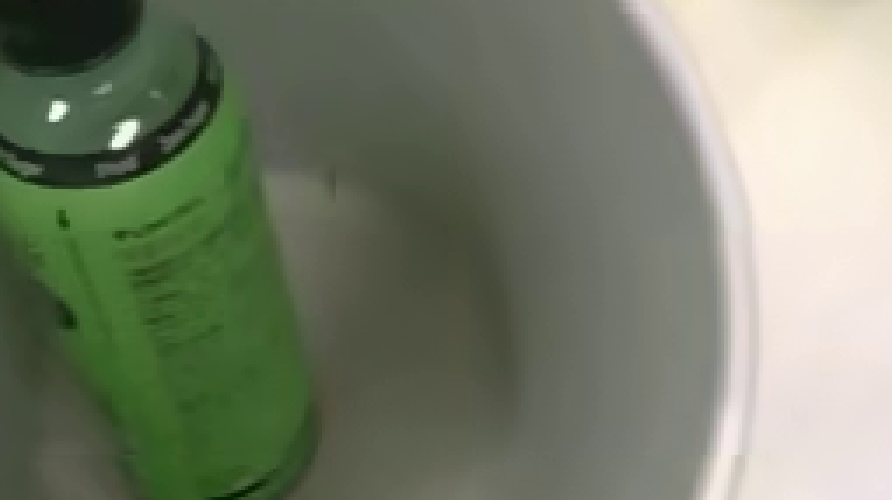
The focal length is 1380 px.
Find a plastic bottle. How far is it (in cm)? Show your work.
Location: (103, 141)
Opposite edges: (25, 265), (248, 148)
Apparent span = √((248 - 25)² + (265 - 148)²) = 252 px
Real span ≈ 5.8 cm
Distance from the camera = focal length · real span / apparent span = 1380 · 5.8 / 252 = 31.8 cm
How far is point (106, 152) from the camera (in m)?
0.291
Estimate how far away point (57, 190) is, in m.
0.292
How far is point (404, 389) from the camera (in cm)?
45.5
